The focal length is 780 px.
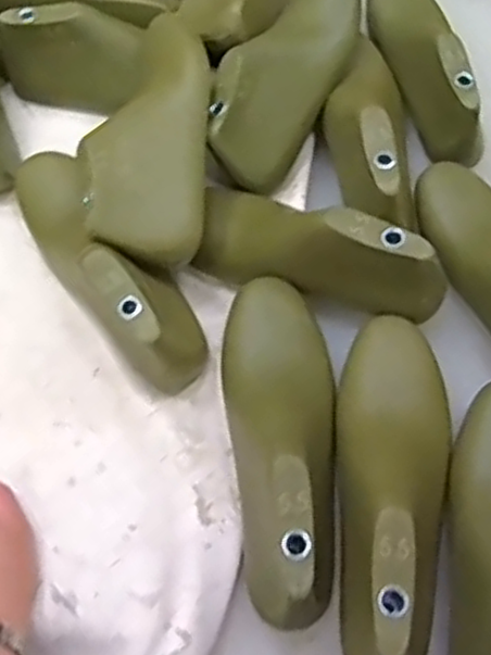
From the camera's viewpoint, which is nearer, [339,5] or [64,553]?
[64,553]

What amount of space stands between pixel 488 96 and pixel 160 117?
0.331 m

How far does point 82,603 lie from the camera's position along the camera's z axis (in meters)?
0.509

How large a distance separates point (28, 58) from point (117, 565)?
0.425 meters

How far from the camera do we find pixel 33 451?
0.561m

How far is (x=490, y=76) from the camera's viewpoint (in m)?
0.712

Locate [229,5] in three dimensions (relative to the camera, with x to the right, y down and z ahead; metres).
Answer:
(-0.013, -0.266, 0.628)

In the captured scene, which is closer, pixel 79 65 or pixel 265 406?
pixel 265 406

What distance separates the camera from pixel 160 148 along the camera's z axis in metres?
0.558

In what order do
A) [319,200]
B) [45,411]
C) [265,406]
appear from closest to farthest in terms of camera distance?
[265,406] → [45,411] → [319,200]

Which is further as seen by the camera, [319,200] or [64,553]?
[319,200]

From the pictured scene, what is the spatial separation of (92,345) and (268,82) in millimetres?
242

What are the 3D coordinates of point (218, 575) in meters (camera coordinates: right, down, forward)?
(-0.015, 0.150, 0.494)

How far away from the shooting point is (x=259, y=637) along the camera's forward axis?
492mm

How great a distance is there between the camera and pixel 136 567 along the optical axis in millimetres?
520

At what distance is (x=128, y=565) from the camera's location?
521mm

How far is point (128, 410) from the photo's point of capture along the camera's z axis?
0.566 metres

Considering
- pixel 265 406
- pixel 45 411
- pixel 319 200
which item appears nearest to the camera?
pixel 265 406

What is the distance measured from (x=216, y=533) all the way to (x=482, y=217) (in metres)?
0.289

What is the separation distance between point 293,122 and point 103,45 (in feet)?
0.591

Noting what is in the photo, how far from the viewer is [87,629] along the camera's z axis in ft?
1.654

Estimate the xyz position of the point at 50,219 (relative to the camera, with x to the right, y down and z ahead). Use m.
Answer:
(-0.152, -0.086, 0.625)

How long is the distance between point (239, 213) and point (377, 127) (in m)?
0.122
